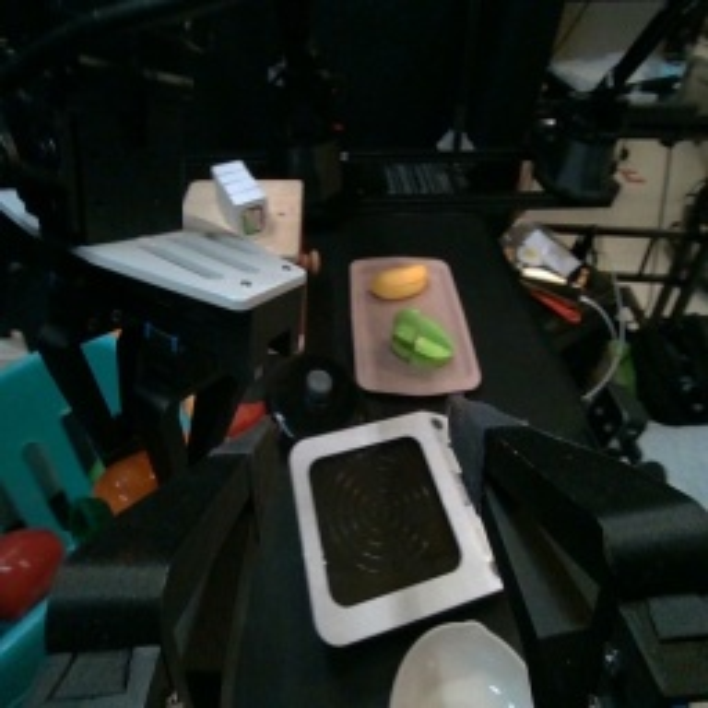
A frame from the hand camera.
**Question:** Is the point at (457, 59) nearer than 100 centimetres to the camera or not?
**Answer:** yes

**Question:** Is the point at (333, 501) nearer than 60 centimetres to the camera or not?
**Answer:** yes

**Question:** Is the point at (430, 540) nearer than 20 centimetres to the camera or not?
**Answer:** no

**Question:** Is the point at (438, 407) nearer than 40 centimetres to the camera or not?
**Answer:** no

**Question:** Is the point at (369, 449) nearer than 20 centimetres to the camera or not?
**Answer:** no

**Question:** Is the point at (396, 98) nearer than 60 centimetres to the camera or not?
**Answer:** no

